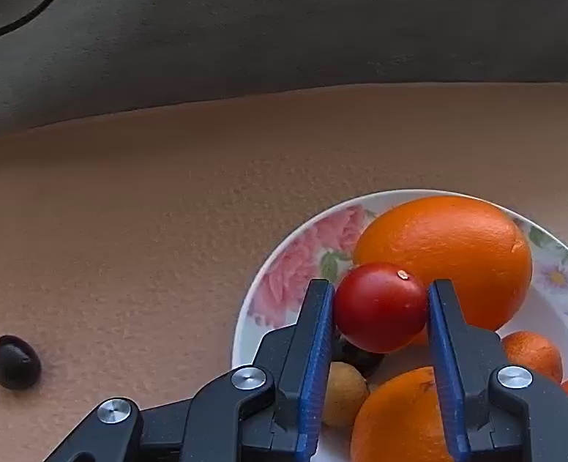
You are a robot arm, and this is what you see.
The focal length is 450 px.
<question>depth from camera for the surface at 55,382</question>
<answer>about 17.8 cm</answer>
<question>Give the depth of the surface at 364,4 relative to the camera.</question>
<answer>about 23.3 cm</answer>
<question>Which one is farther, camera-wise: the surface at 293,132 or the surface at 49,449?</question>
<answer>the surface at 293,132</answer>
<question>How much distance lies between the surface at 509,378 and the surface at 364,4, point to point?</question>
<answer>about 22.5 cm</answer>
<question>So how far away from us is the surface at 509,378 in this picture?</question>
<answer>about 7.5 cm</answer>
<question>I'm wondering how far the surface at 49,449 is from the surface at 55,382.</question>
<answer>about 3.2 cm</answer>
